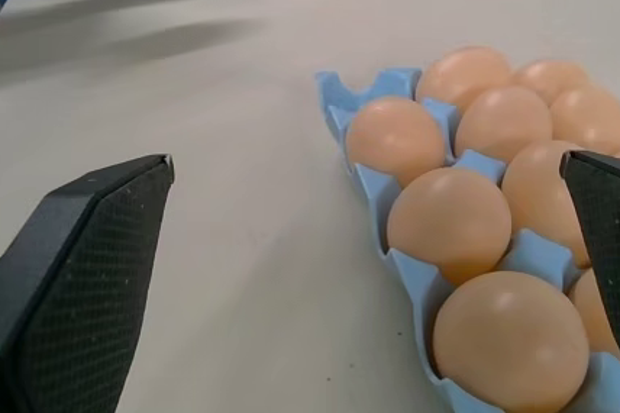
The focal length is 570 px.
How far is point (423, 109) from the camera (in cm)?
25.8
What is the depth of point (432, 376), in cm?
17.1
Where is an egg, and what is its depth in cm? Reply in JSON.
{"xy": [509, 335], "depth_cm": 15.9}
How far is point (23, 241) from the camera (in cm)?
6.7
